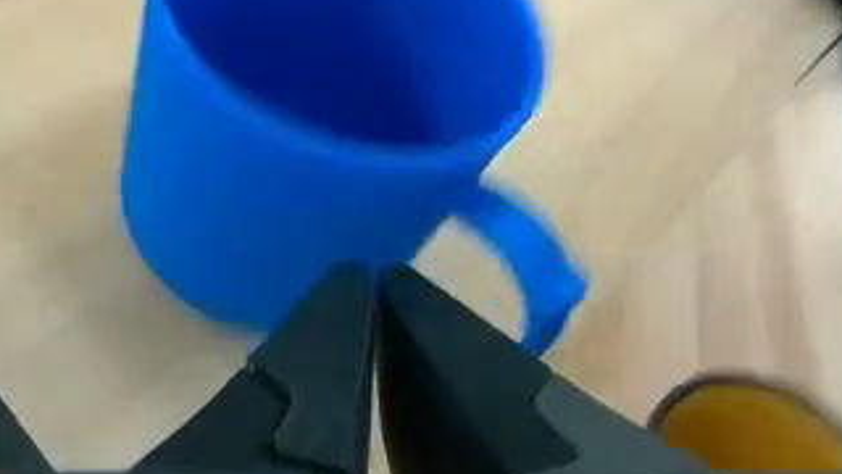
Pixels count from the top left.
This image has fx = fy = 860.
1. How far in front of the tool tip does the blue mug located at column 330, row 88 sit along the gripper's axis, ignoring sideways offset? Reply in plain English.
The forward distance from the fingertips along the tool axis to the blue mug located at column 330, row 88 is 14.4 cm.
